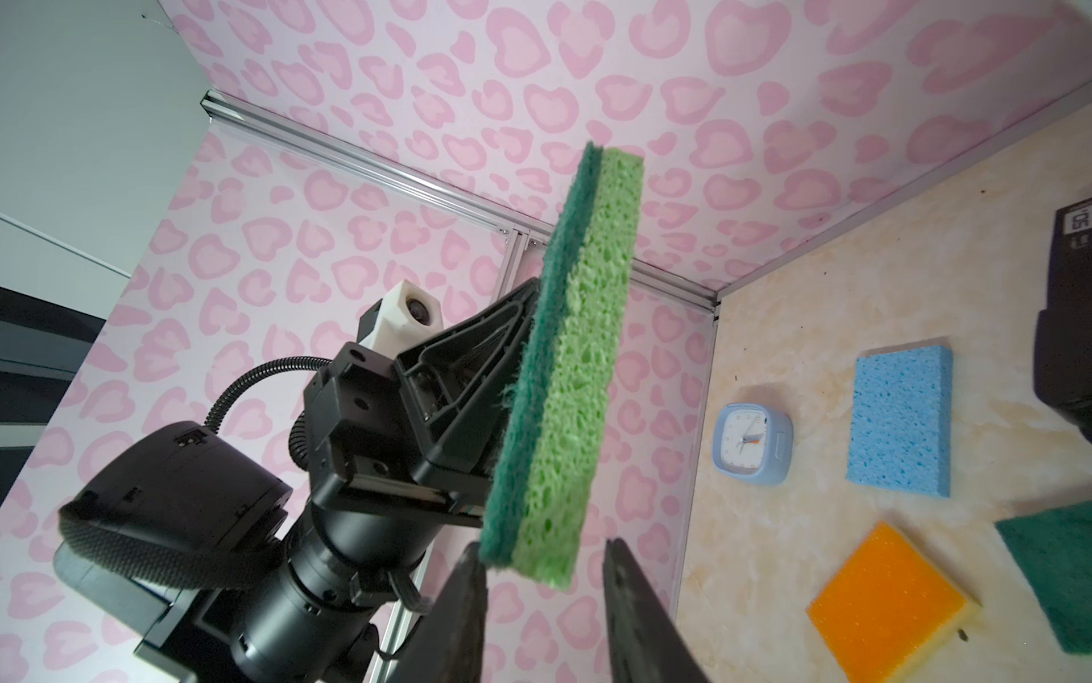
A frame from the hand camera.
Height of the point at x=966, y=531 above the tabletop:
0.0 centimeters.
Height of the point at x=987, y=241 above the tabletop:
0.0 centimeters.
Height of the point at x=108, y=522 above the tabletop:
50.0 centimeters.
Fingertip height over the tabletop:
35.3 centimeters.
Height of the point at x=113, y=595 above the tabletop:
50.0 centimeters.
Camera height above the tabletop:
38.1 centimeters.
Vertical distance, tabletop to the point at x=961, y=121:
1.8 centimeters.
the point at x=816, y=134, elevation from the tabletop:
10.8 centimeters.
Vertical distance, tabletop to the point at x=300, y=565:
42.8 centimeters.
